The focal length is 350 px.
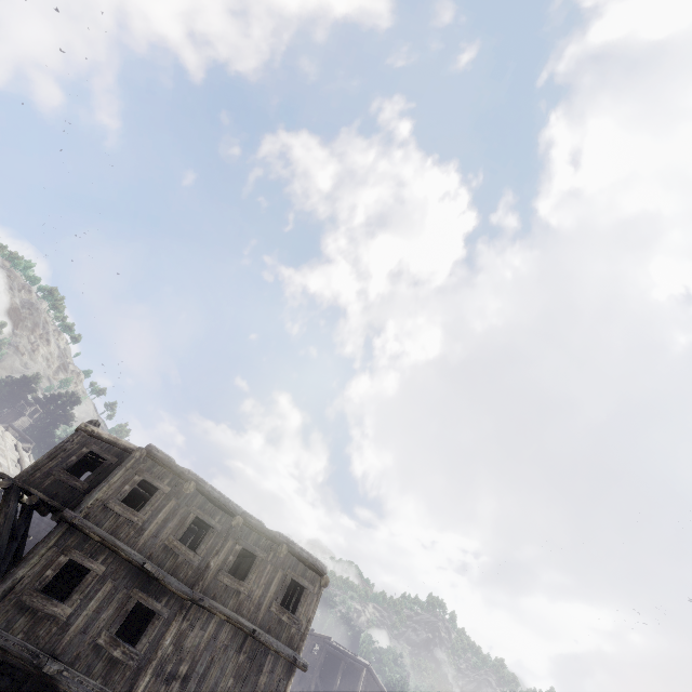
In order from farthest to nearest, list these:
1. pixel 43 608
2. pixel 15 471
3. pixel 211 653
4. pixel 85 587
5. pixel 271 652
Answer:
pixel 15 471
pixel 271 652
pixel 211 653
pixel 85 587
pixel 43 608

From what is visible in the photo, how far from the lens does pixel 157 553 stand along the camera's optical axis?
37.9 feet

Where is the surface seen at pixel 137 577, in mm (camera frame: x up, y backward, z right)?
(-7373, -11000, -6617)

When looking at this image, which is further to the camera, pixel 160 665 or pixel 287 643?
pixel 287 643

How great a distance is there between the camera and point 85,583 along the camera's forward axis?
10242 mm

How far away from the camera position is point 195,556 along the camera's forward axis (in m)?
12.0

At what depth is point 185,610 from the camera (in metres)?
11.2

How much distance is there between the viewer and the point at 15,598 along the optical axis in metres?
9.38

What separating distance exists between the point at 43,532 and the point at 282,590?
3430 centimetres

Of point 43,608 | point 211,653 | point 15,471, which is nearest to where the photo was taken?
point 43,608

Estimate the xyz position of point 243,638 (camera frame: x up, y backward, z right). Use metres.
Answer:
(-9.97, -11.79, -3.48)

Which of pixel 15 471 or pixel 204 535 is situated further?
pixel 15 471

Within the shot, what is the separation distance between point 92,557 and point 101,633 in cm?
204

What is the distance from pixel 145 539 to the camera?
455 inches

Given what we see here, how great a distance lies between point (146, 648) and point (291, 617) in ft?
15.6

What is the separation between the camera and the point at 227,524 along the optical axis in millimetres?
13141

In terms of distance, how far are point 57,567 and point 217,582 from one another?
15.7ft

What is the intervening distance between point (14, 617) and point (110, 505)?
314 centimetres

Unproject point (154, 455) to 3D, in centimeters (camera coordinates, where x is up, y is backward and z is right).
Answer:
(-404, -1273, -706)

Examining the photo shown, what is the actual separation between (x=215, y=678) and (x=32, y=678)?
523 centimetres

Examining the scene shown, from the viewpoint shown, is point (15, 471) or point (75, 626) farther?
point (15, 471)

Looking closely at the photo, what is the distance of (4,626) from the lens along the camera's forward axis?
9.06 m

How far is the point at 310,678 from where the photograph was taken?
1439 inches
